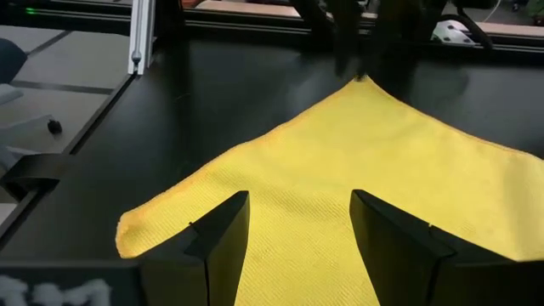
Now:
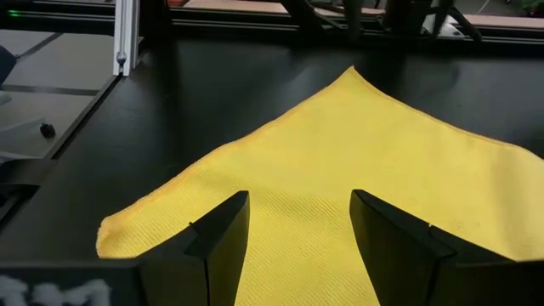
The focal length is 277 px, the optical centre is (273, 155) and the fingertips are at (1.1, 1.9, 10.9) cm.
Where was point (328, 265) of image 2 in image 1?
[341, 265]
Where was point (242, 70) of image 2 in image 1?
[254, 72]
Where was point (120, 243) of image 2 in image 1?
[138, 238]
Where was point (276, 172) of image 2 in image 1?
[288, 172]
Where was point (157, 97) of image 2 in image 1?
[169, 96]
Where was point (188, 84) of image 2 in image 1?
[199, 85]
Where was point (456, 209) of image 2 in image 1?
[466, 214]
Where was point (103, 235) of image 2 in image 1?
[122, 229]
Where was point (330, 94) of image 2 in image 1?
[342, 98]
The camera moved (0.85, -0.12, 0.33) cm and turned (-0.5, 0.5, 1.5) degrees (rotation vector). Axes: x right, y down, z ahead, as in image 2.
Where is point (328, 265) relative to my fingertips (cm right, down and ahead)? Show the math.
In image 1: (341, 265)
Lens distortion: small
Without the rotation = (341, 265) rotated by (0.5, -0.5, -1.5) degrees = (341, 260)
Shift in x = 341 − 328 = 13 px
Pixels from centre = 341 − 273 = 68 px
Depth = (focal length × move right − pixels from centre × move ahead) / shift = (277 × 0.85 − 68 × 0.33) / 13 = (235.45 − 22.44) / 13 = 213.01 / 13 = 16.4 cm
Right of the camera = (x − centre x) × depth / focal length = (328 − 273) × 16.4 / 277 = 3.3 cm
Down from the camera = (y − centre y) × depth / focal length = (265 − 155) × 16.4 / 277 = 6.5 cm
From the fingertips = (right, down, depth) − fingertips = (3.3, 6.5, 16.4) − (1.1, 1.9, 10.9) = (2.2, 4.6, 5.5) cm
Would the fingertips close on that exact spot? no
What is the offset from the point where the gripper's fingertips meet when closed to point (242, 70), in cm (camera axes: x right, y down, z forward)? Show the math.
In image 1: (254, 72)
Lens distortion: small
Without the rotation = (254, 72) rotated by (0.5, -0.5, -1.5) degrees = (249, 70)
Shift in x = 249 − 242 = 7 px, too small to triangulate
Depth ≈ 32.8 cm
Right of the camera = (x − centre x) × depth / focal length = (242 − 273) × 32.8 / 277 = -3.7 cm
Down from the camera = (y − centre y) × depth / focal length = (70 − 155) × 32.8 / 277 = -10.1 cm
From the fingertips = (right, down, depth) − fingertips = (-3.7, -10.1, 32.8) − (1.1, 1.9, 10.9) = (-4.8, -12.0, 21.9) cm
Would the fingertips close on that exact spot? no
